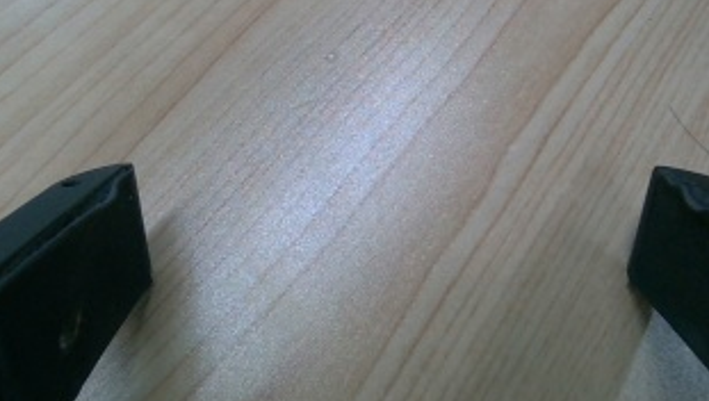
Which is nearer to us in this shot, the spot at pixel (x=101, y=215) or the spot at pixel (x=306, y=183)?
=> Closer: the spot at pixel (x=101, y=215)
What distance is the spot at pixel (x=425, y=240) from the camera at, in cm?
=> It's roughly 10 cm from the lens.
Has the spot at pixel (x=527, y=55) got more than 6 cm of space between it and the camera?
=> Yes
